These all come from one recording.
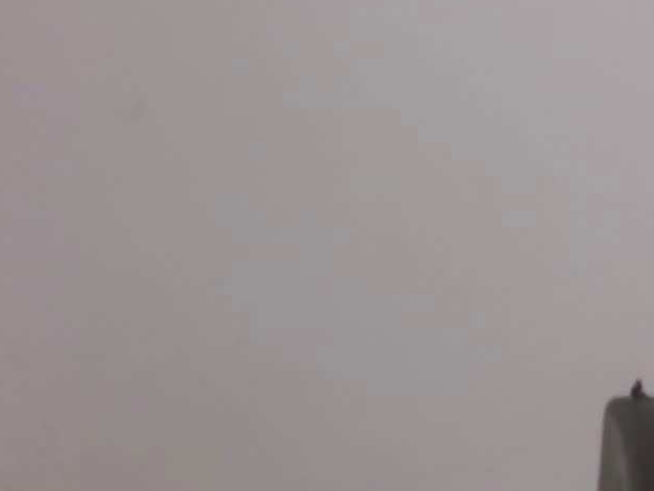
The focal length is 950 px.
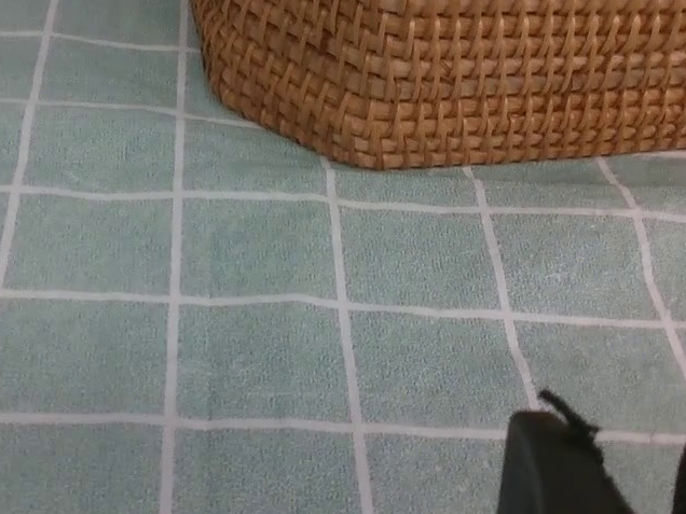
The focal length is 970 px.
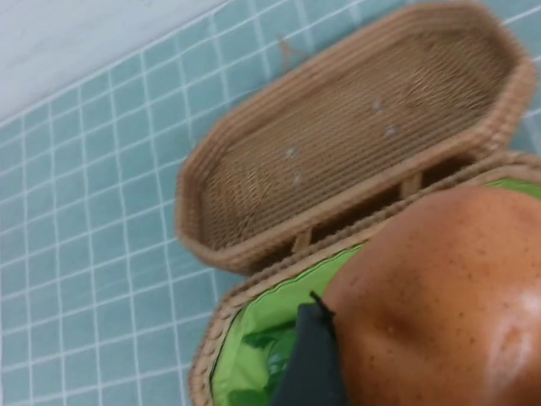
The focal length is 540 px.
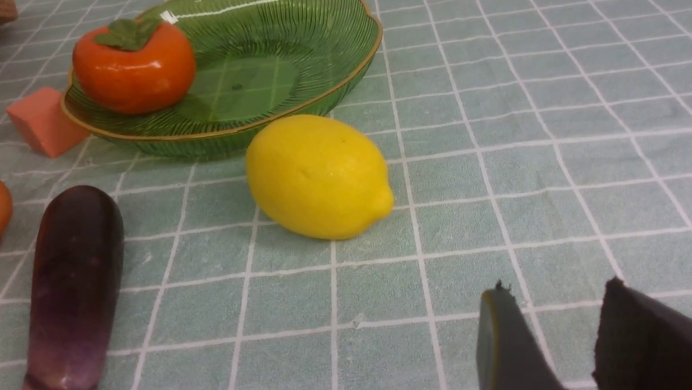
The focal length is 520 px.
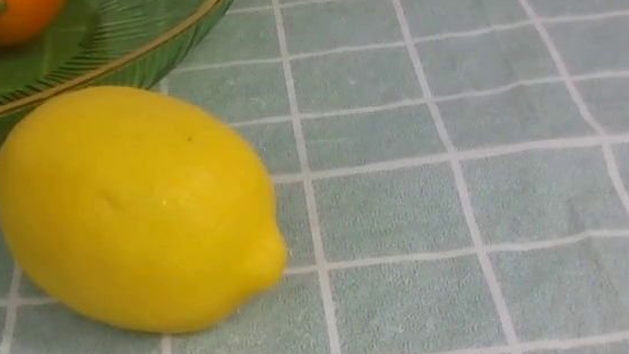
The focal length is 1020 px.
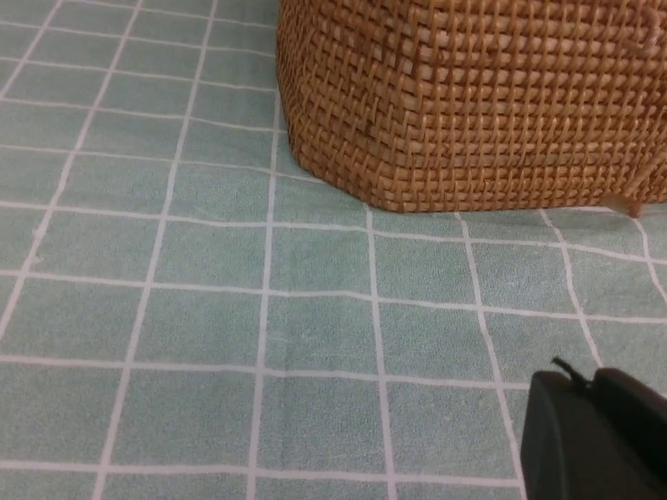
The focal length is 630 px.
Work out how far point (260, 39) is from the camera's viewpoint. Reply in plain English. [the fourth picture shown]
The distance between the lens and point (260, 39) is 0.497 m.
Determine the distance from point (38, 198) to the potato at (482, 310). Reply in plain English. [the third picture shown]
Taking depth into account, point (38, 198) and the potato at (482, 310) are 0.618 m apart.
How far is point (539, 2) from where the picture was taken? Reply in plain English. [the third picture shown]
Point (539, 2) appears at a camera distance of 0.424 m.
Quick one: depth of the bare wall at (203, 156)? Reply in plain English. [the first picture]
From where the picture was taken, the bare wall at (203, 156) is about 0.606 m away.
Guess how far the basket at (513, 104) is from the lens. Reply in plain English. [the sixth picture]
The estimated depth of the basket at (513, 104) from the camera is 0.281 m.
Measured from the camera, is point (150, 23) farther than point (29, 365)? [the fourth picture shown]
Yes.
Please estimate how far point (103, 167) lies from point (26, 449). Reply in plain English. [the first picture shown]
The direct distance between point (103, 167) and point (26, 449) works out to 0.188 m.
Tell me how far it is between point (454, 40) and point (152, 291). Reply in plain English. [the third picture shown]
Measured in 3D, the distance from point (454, 40) to point (152, 291) is 0.341 m.
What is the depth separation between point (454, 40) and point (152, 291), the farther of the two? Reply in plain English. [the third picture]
Point (152, 291) is farther from the camera than point (454, 40) by 0.119 m.
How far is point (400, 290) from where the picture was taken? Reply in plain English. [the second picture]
The depth at point (400, 290) is 0.280 m.
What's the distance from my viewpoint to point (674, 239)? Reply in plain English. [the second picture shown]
From where the picture was taken, point (674, 239) is about 0.320 m away.
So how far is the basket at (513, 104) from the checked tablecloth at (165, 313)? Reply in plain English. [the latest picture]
The distance of the basket at (513, 104) from the checked tablecloth at (165, 313) is about 0.175 m.
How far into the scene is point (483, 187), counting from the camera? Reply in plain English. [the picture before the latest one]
In camera coordinates, point (483, 187) has a depth of 0.340 m.
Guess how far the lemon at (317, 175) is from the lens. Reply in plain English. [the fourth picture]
By my estimate, the lemon at (317, 175) is 0.262 m from the camera.
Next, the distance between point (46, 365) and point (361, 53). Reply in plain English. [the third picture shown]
The Euclidean distance from point (46, 365) to point (361, 53) measures 0.433 m.
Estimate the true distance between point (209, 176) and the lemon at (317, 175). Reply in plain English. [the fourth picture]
The vector from point (209, 176) to the lemon at (317, 175) has a length of 0.129 m.
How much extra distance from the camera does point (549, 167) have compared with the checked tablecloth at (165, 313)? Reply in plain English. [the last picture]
The depth of point (549, 167) minus the depth of the checked tablecloth at (165, 313) comes out to 0.069 m.
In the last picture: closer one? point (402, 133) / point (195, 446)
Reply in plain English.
Looking at point (402, 133) and point (195, 446), the camera sits closer to point (195, 446).
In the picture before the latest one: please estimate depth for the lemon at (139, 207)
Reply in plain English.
The lemon at (139, 207) is at a depth of 0.258 m.
